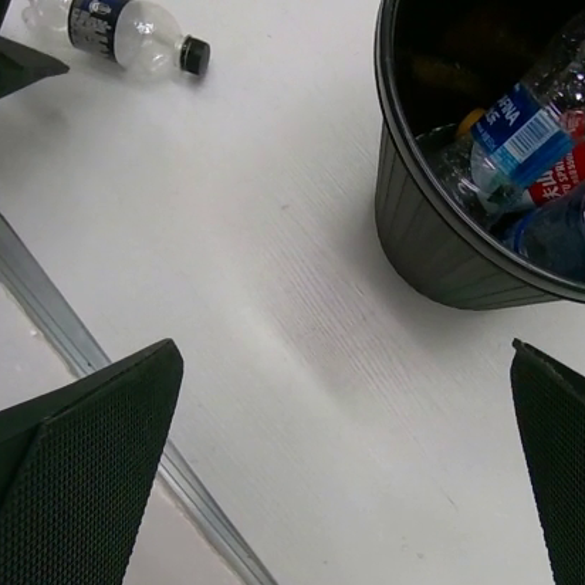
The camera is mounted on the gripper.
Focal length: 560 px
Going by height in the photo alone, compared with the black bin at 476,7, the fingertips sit lower.
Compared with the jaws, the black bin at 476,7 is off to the right.
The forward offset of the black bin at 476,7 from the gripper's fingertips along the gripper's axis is 26.1 cm.
